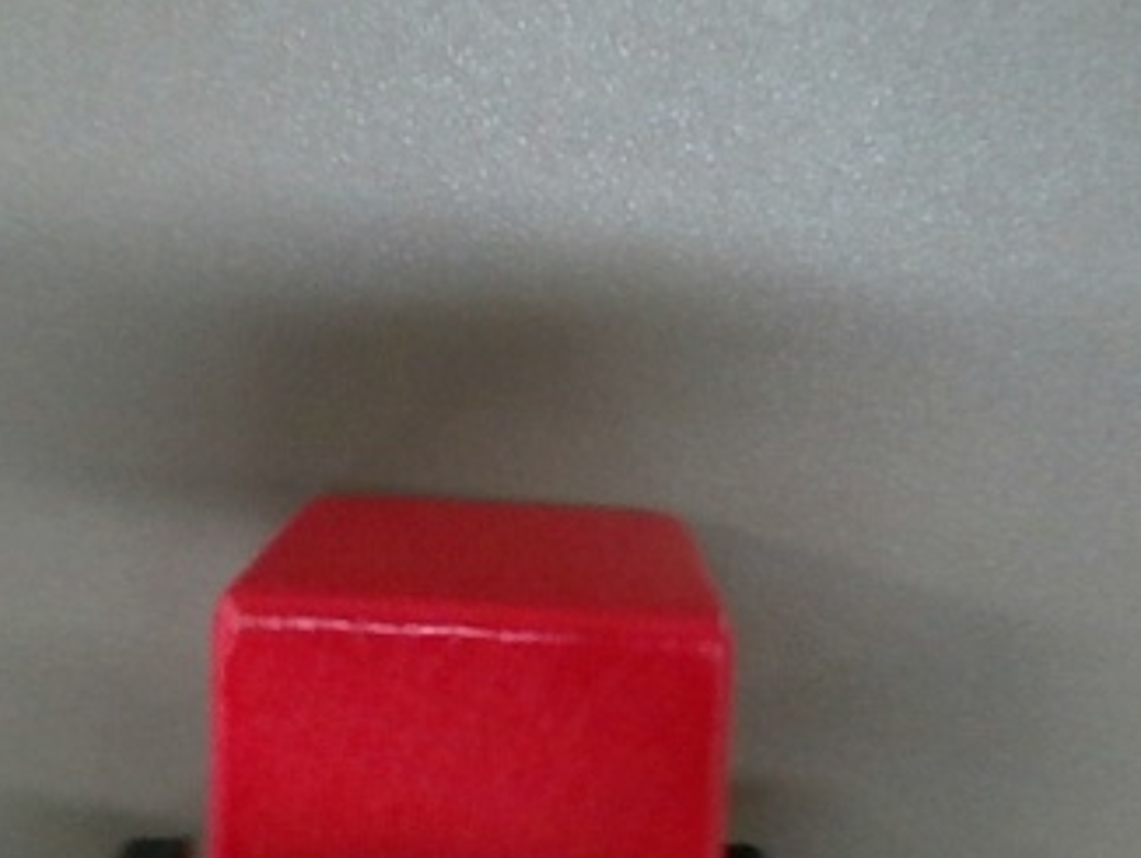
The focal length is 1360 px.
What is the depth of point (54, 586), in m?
0.17
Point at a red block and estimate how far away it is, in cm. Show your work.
Location: (470, 698)
Edge pixels: (214, 777), (721, 804)
Span in pixels = sqrt((721 - 214)^2 + (804 - 777)^2) = 508 px
Physical span: about 4.9 cm
Distance from the camera = focal length * physical span / span in pixels = 1360 * 4.9 / 508 = 13.1 cm
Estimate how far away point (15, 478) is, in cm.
17.2
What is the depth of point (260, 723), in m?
0.13
